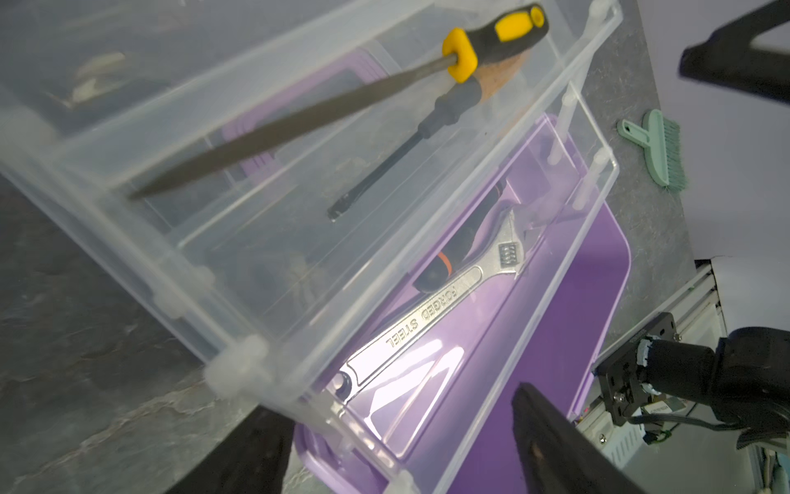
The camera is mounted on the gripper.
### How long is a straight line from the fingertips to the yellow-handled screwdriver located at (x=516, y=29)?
around 14.8cm

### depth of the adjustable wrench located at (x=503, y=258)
around 27.6cm

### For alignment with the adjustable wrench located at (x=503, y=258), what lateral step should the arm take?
right 10.6cm

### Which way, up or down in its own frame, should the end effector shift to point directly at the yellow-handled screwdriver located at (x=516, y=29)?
up

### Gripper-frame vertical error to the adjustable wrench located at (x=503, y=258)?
down 4.9cm

